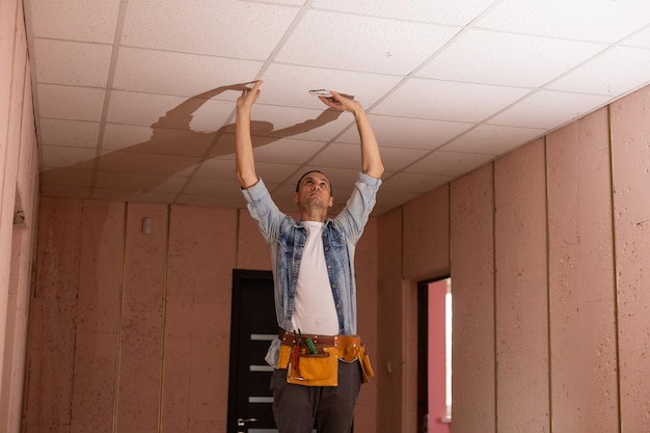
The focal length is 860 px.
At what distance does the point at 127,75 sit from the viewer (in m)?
4.27

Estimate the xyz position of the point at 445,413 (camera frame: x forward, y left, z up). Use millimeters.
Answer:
(8477, -1195, -1950)

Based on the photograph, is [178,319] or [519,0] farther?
[178,319]

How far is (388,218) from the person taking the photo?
308 inches

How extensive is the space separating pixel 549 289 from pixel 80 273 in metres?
4.07

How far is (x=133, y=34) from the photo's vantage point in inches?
148

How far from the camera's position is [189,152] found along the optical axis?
5.80m

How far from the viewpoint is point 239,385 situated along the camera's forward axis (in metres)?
7.49

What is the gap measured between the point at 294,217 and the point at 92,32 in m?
4.34

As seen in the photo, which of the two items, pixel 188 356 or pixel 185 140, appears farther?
pixel 188 356

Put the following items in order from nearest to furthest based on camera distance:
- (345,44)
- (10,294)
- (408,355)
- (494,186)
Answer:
(345,44)
(10,294)
(494,186)
(408,355)

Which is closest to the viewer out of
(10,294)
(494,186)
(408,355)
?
(10,294)

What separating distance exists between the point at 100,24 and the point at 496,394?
355 centimetres

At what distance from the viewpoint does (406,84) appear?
172 inches

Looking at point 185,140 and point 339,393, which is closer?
point 339,393

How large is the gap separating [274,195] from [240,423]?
1.99 metres

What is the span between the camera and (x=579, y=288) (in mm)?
4828

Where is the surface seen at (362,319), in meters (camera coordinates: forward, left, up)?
(7.96, -0.35, -0.95)

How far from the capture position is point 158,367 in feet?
24.2

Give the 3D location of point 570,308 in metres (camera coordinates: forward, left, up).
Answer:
(4.91, -1.40, -0.53)

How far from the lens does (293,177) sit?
649 cm

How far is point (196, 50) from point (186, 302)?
13.1ft

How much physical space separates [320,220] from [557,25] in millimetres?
1292
